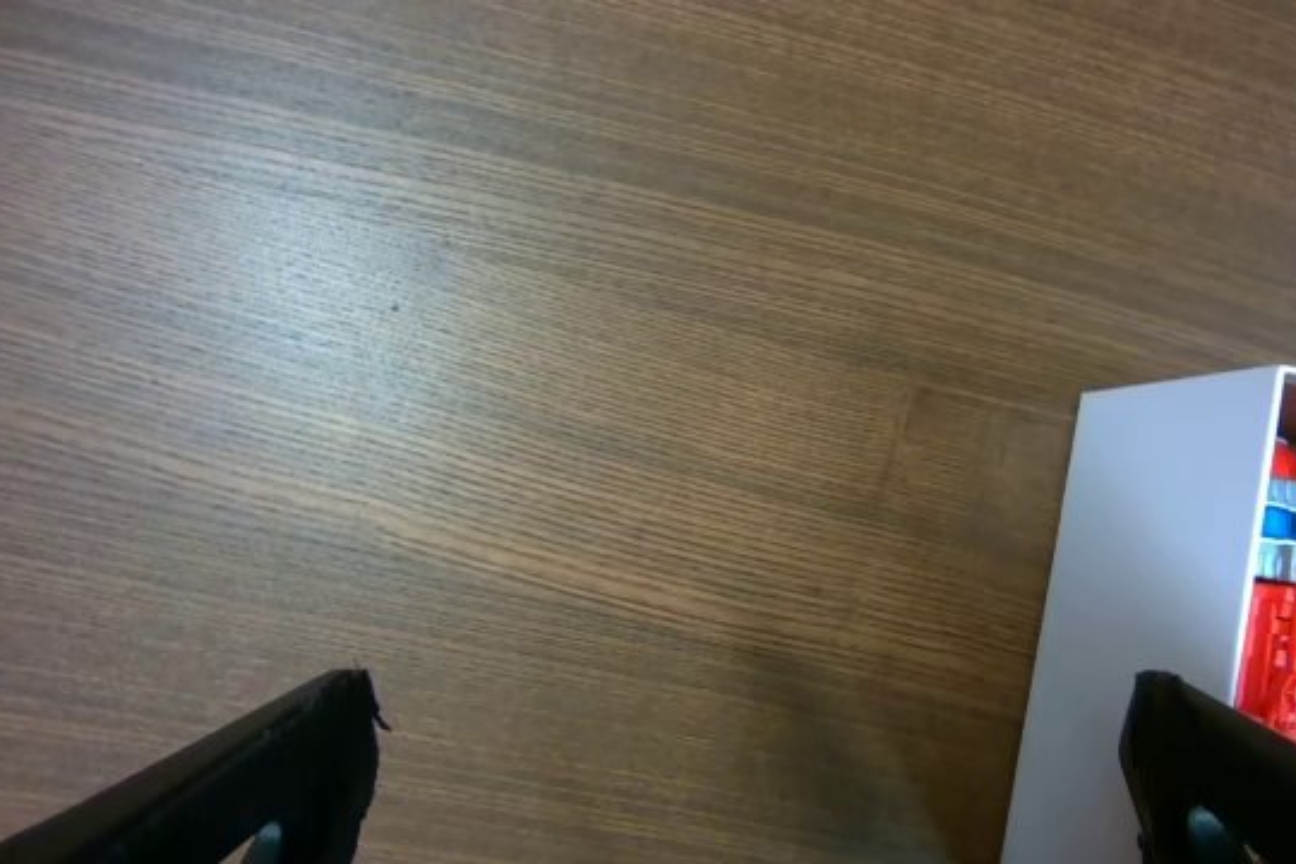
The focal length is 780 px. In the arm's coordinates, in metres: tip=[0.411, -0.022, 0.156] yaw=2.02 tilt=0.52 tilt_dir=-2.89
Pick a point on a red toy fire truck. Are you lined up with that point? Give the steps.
Red toy fire truck: at (1294, 668)
Going straight down, the gripper lands at: (696, 562)
Gap right in the image: about 0.159 m
Gap up in the image: about -0.021 m
Image right, in the arm's axes = (cos(yaw), sin(yaw)) = (cos(2.02), sin(2.02)) = (-0.434, 0.901)
Image up, in the arm's axes = (-sin(yaw), cos(yaw)) = (-0.901, -0.434)
Move = gap right * image right + gap up * image up = 0.159 * (-0.434, 0.901) + (-0.021) * (-0.901, -0.434) = (-0.050, 0.152) m
Target = tip + move = (0.411, -0.022) + (-0.050, 0.152) = (0.361, 0.130) m
Distance to move = sqrt((-0.050)^2 + 0.152^2) = 0.160 m
Lined up (within 0.02 m)? 0.160 >= 0.02, so no
